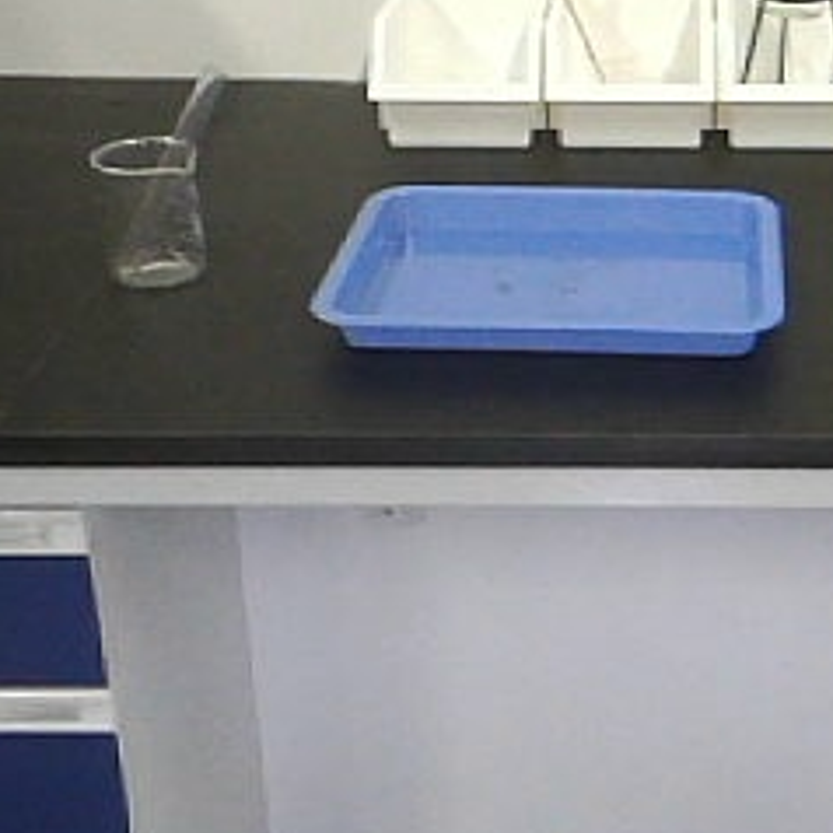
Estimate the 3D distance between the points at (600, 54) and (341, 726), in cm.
70.8
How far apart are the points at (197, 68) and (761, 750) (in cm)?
89.4
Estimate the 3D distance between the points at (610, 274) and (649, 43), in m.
0.469
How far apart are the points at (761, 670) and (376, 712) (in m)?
0.370
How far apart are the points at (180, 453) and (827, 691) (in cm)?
74.2
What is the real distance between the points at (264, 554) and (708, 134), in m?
0.557
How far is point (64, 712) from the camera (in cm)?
124.6
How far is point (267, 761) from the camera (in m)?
1.662
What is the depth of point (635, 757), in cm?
166.9
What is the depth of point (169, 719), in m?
1.344
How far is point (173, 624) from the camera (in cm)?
136.8
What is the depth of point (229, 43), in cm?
174.6
